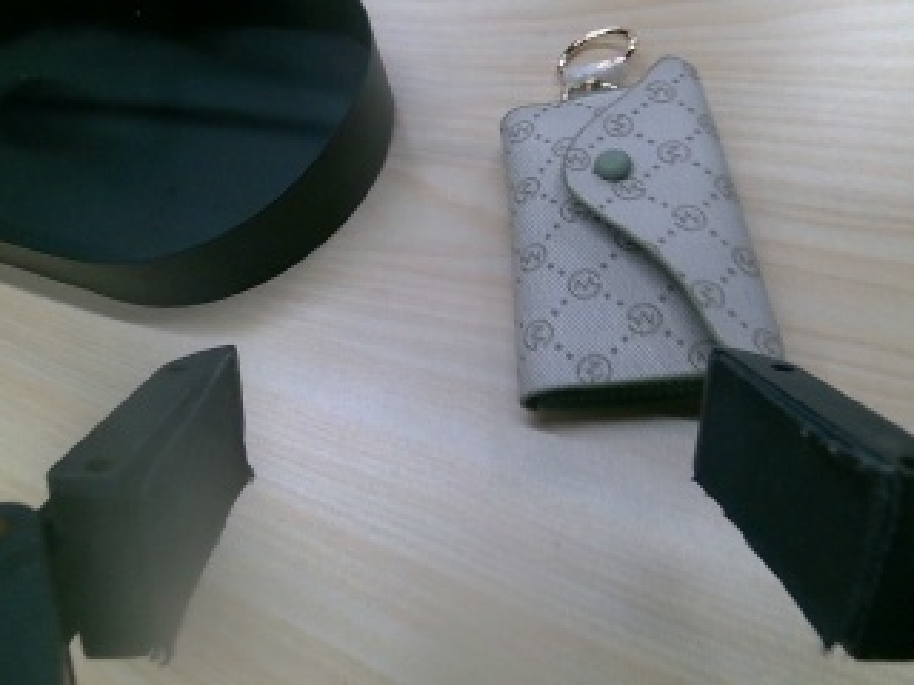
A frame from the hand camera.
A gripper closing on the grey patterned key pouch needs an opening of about 6.0 centimeters.
